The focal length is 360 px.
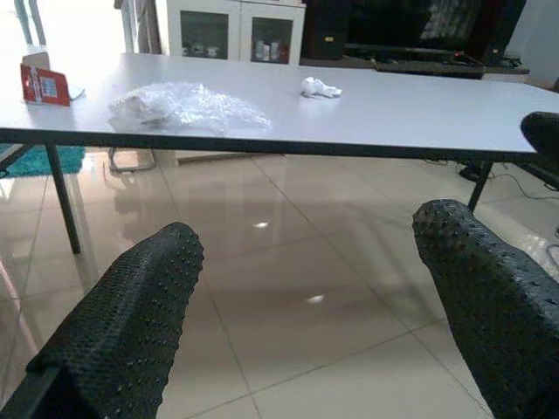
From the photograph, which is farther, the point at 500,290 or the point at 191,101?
the point at 191,101

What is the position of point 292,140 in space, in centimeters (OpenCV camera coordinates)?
(1.2, -9.4, 48.5)

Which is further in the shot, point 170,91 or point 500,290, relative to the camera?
point 170,91

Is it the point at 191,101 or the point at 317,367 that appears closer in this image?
the point at 191,101

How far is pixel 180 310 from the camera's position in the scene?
8.2cm

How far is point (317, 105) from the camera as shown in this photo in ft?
2.154

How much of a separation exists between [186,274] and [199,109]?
0.443m

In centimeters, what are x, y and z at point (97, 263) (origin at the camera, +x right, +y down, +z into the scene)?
(-60.7, 17.4, 115.5)

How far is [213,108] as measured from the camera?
1.648ft

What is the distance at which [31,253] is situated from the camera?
3.818 feet

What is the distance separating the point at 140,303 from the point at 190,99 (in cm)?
48.0

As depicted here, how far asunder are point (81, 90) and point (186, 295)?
0.610 metres

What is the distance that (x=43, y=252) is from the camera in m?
1.172

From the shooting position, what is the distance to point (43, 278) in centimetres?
107.4

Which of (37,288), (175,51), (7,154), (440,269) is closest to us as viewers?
(440,269)

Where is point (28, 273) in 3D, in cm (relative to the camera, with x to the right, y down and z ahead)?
(-78.6, 19.6, 108.7)

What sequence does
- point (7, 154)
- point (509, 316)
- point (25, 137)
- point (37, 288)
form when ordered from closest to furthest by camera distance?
point (509, 316)
point (25, 137)
point (7, 154)
point (37, 288)

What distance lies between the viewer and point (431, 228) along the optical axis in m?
0.090

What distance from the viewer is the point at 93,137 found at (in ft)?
1.444

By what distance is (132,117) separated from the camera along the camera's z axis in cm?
46.5

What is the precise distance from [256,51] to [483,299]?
1832 mm

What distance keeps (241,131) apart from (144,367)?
1.493ft

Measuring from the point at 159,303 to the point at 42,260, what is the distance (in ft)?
4.325
